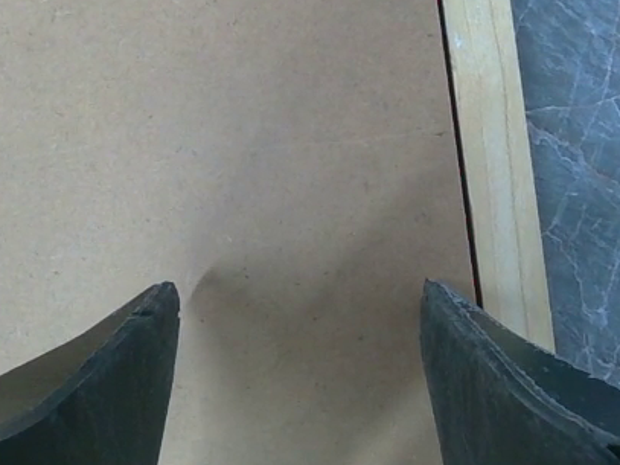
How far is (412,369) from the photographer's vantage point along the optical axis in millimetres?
168

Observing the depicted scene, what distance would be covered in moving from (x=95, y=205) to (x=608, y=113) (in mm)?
130

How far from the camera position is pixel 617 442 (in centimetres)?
6.1

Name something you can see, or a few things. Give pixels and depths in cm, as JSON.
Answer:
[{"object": "board", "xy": [41, 81], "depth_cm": 16.5}, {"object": "frame strip", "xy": [491, 127], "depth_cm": 16.3}]

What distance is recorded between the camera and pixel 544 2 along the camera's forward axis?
160 millimetres

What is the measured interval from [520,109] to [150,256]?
0.329ft

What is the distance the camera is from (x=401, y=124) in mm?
164

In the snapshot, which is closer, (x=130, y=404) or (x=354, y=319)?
(x=130, y=404)

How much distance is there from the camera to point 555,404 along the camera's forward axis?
0.080 metres

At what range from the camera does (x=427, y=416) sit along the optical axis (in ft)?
0.553

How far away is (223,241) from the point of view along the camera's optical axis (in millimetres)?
169

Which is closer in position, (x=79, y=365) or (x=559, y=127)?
(x=79, y=365)

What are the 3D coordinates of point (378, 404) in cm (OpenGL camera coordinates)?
(1.7, -4.4, -16.9)

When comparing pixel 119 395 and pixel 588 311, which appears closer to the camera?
pixel 119 395

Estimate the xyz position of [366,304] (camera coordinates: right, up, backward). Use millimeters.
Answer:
(14, -18, -167)

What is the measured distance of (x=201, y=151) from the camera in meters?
0.167

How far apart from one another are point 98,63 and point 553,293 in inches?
5.06

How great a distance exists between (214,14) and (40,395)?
0.111 m
